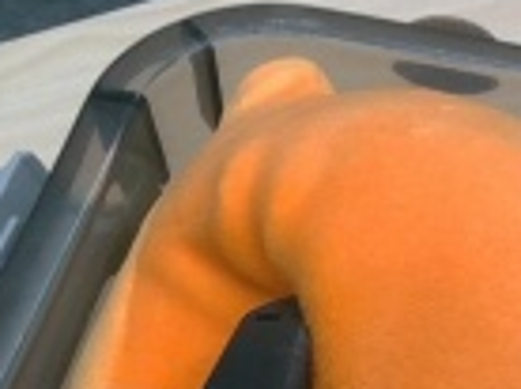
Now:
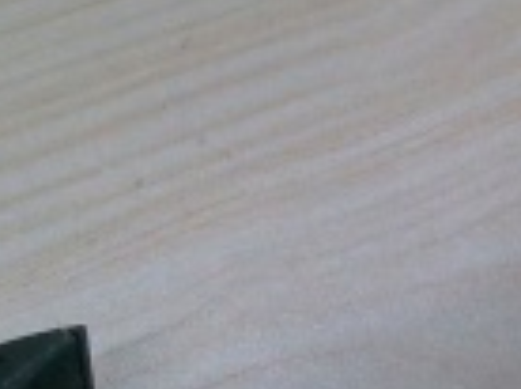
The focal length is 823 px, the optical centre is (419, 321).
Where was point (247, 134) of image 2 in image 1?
out of view
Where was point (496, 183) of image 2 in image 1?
out of view
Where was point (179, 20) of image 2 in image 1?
out of view
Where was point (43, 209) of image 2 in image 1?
out of view
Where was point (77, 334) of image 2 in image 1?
on the gripper
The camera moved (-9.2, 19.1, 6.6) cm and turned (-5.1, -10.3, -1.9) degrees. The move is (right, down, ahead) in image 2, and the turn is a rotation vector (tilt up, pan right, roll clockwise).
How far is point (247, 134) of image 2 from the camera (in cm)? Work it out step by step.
Same point in image 1: out of view, so can't triangulate
Depth ≈ 12.4 cm
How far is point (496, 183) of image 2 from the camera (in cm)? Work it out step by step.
Same point in image 1: out of view, so can't triangulate
Depth ≈ 12.0 cm
